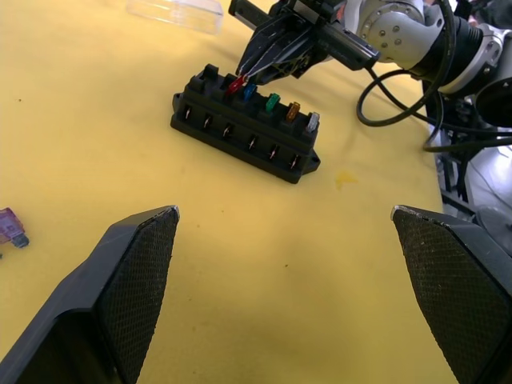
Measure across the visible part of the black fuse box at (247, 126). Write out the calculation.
True span ≈ 4.5 cm
Opposite edges: (234, 156), (262, 96)
Span in the image = √((262 − 234)² + (156 − 96)²) = 66 px
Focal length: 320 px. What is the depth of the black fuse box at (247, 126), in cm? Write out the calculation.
Depth = focal length × true span / span in the image = 320 × 4.5 / 66 = 21.8 cm
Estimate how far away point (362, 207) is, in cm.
22.9
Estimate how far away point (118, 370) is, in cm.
6.4
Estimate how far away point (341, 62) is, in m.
0.233
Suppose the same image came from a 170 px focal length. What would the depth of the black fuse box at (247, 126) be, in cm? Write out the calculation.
Depth = focal length × true span / span in the image = 170 × 4.5 / 66 = 11.6 cm
